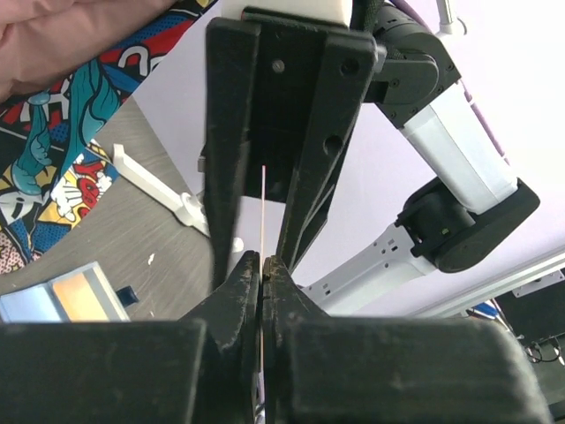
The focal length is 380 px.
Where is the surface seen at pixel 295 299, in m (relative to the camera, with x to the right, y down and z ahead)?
(0.003, 0.021, 0.094)

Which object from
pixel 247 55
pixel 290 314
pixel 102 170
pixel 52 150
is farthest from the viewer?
pixel 102 170

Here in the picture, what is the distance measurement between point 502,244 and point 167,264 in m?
0.692

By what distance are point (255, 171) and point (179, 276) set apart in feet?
1.422

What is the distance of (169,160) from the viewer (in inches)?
31.07

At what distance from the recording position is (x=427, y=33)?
25.2cm

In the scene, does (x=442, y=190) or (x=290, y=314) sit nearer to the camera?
(x=290, y=314)

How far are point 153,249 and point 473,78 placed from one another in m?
0.654

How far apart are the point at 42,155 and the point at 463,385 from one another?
0.363 meters

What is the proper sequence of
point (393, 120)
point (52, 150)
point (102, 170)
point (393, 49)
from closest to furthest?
point (393, 49) → point (393, 120) → point (52, 150) → point (102, 170)

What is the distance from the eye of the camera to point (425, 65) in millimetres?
251

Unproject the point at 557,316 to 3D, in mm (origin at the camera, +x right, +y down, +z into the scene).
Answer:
(679, 259, 963)

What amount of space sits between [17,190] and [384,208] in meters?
0.678

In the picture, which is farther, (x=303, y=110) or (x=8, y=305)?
(x=8, y=305)

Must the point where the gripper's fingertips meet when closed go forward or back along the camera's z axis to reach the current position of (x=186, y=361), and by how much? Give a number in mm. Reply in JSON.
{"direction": "back", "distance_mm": 116}

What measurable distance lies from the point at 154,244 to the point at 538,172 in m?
0.744

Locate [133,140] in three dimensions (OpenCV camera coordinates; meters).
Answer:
(-0.269, -0.128, 0.678)

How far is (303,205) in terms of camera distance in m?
0.169

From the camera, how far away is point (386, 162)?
80.3 cm

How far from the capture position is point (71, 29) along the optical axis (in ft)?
0.930

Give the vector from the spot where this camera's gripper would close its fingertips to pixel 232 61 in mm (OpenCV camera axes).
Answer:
(-12, -82, 10)

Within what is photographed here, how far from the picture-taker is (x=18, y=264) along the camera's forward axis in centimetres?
32.8

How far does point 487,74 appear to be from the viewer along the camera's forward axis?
727 millimetres

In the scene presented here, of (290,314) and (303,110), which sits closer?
(290,314)

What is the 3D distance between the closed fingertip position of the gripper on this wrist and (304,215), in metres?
0.032

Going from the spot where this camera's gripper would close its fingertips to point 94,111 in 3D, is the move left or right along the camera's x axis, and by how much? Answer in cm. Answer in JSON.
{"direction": "left", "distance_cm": 14.7}

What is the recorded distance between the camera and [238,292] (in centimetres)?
9.8
